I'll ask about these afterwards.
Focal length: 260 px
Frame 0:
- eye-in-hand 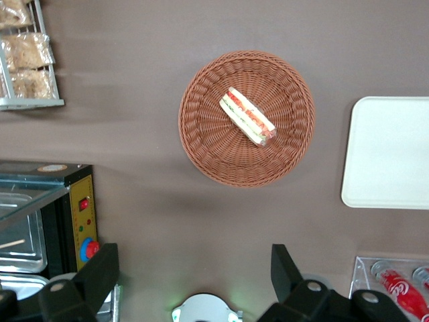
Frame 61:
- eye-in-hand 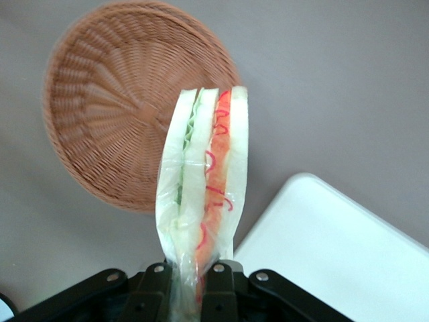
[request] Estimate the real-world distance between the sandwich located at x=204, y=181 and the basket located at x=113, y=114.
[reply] 324mm
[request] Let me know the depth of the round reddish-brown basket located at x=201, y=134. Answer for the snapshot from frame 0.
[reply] 613mm
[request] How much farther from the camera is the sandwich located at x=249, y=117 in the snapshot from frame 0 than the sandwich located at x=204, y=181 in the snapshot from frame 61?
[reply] 373mm
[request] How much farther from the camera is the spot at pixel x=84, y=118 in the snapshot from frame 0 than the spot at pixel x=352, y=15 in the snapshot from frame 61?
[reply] 272mm
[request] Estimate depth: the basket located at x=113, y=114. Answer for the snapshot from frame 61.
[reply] 410mm
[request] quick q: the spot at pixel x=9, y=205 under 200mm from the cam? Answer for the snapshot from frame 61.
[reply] no
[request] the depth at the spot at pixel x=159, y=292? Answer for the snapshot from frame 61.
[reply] 96mm
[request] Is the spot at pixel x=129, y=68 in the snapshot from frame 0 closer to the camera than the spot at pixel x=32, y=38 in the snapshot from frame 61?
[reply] no
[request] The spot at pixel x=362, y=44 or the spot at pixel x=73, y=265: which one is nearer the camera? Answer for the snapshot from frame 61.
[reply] the spot at pixel x=362, y=44
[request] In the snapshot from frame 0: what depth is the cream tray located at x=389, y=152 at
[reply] 609mm
